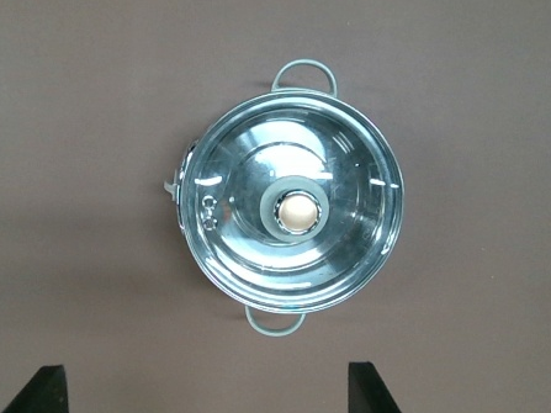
How far back from the lens is pixel (525, 122)? Give it in centimetres. A rough figure will do. Just the number.
66
Length of the straight line joining pixel (525, 122) and pixel (395, 319)? Give it in centimetres. A rough figure will do. Just the number.
32
Where along the depth axis is pixel (298, 142), counting from the camera? Give it in centimetres. A rough figure will do. Just the number.
59
Compute the depth of pixel (395, 319) in camera coordinates. Give it in centimetres. A rough figure will do. Just the number.
68
how far is pixel (63, 53) from pixel (125, 302) in real life
Give it in centimetres. A rough figure will do. Just the number.
34
